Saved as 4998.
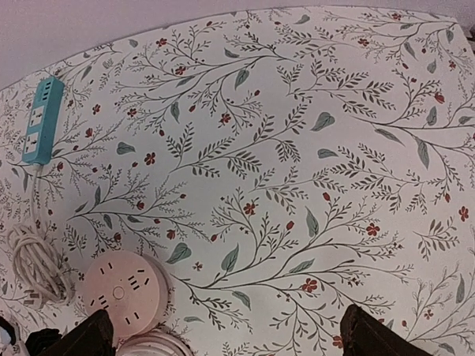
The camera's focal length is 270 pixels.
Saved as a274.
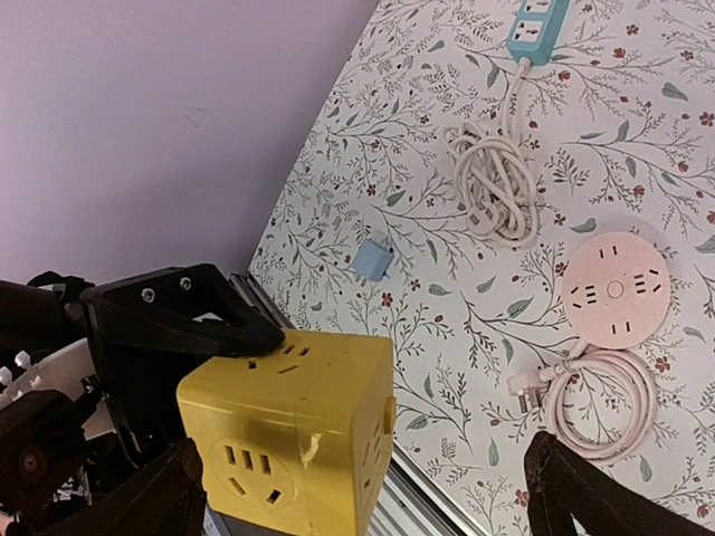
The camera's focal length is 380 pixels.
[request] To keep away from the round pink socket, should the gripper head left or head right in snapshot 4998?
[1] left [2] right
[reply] 2
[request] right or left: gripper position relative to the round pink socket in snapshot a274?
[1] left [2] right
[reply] 1
